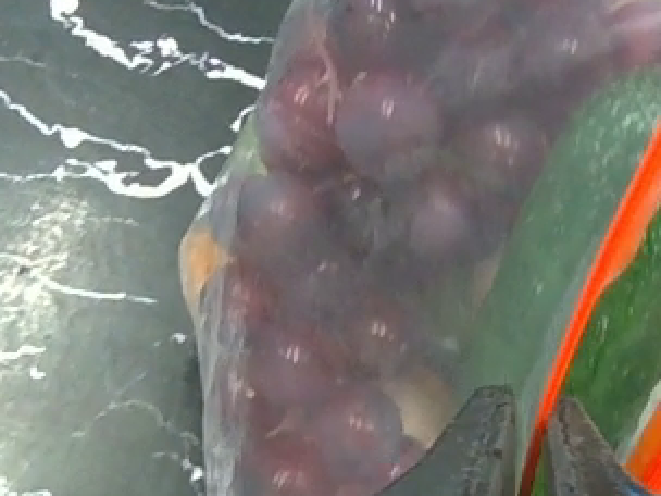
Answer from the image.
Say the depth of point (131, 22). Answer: 39.3 cm
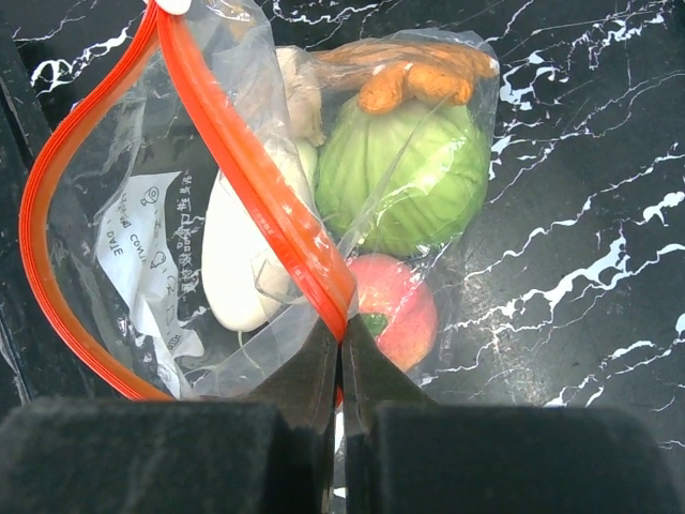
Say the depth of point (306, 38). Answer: 34.2 cm
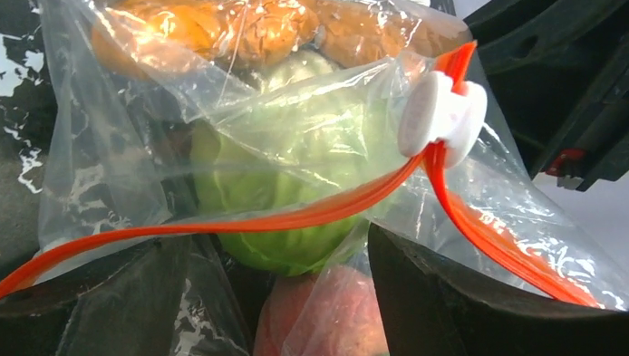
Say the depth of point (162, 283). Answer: 11.5 cm
